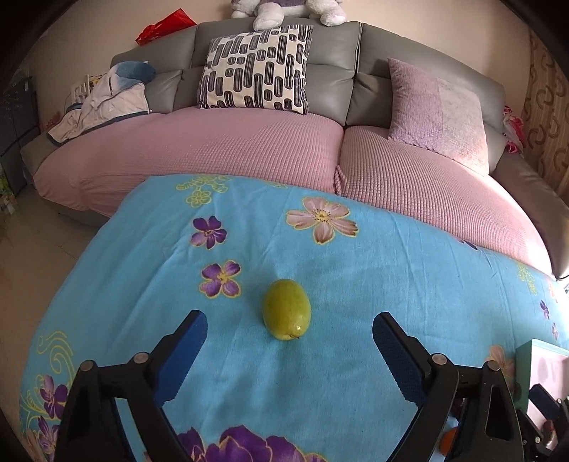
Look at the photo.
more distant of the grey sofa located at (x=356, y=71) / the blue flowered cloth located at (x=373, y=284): grey sofa
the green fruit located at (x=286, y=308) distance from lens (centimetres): 16.0
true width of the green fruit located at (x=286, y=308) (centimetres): 3.9
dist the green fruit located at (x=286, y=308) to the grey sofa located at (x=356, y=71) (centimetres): 93.3
